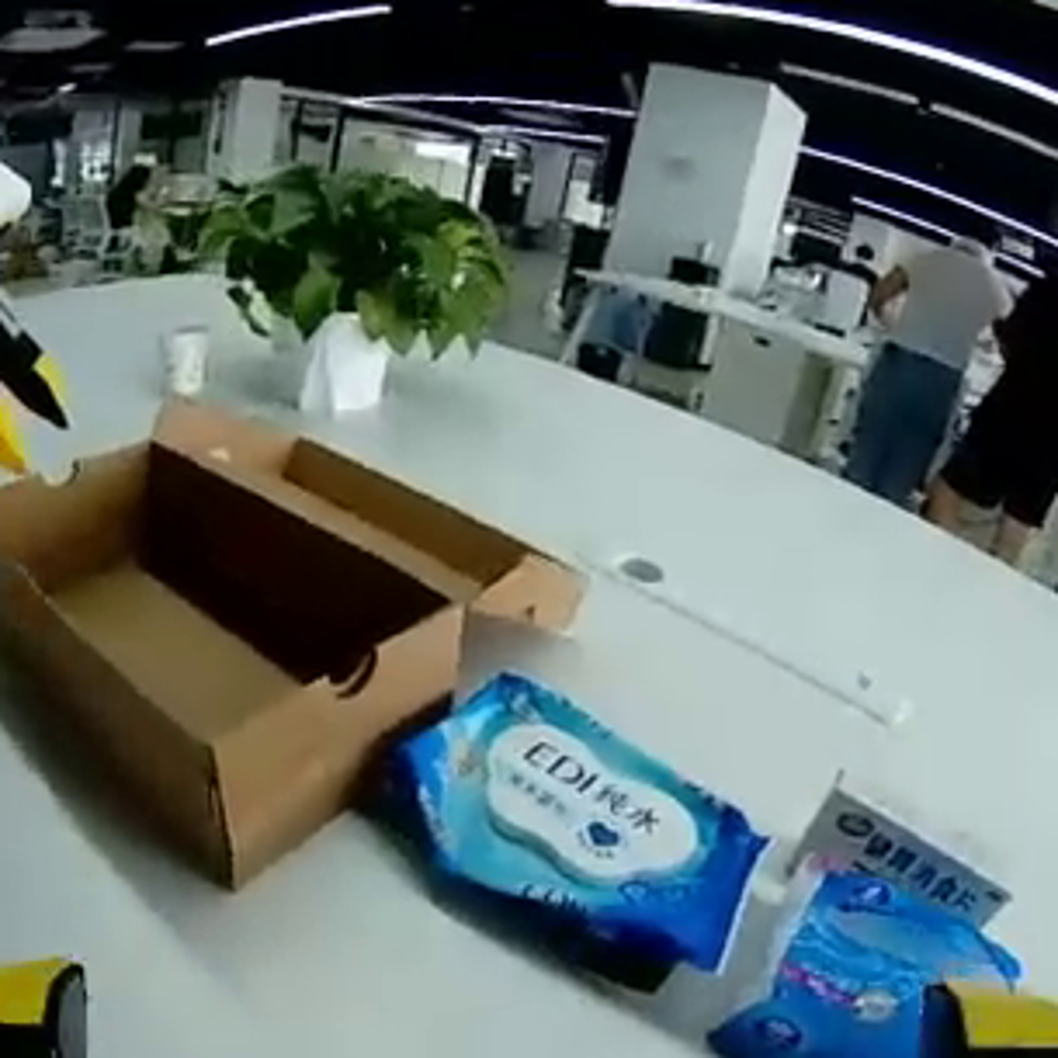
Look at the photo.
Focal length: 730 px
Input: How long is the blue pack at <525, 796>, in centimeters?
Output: I'd guess 16.8 cm.
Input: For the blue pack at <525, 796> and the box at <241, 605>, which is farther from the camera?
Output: The box, it's more distant.
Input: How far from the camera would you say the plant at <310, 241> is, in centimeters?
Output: That's 66.6 cm.
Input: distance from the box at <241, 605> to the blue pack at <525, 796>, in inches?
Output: Around 9.3 in.
